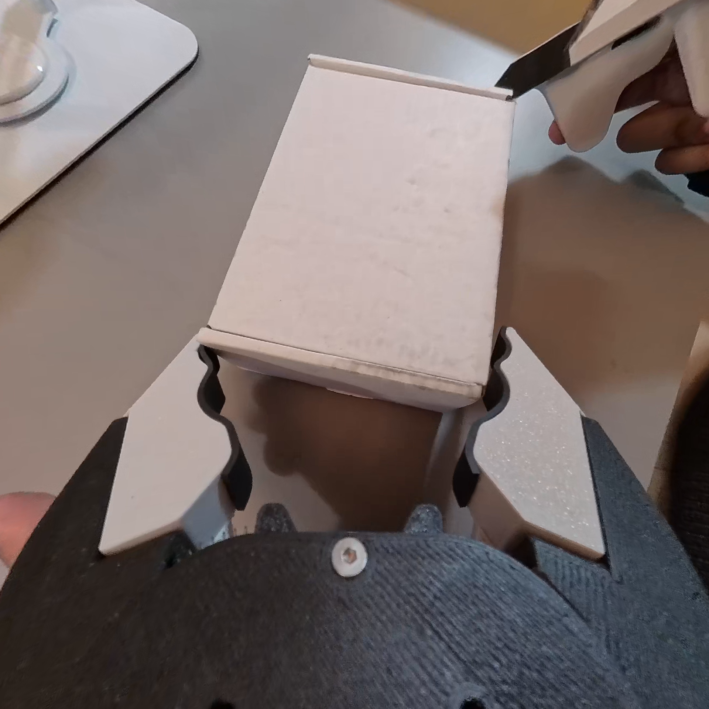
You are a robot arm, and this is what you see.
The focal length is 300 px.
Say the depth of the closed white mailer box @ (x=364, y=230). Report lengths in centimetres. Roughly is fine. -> 12
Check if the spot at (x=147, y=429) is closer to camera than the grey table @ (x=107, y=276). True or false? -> True.
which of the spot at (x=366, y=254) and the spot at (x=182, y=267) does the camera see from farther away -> spot at (x=182, y=267)
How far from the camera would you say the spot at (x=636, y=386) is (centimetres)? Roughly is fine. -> 17
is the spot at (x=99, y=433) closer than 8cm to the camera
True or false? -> False.
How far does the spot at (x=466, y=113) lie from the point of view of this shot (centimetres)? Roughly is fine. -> 14
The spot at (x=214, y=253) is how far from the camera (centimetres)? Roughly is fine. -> 18
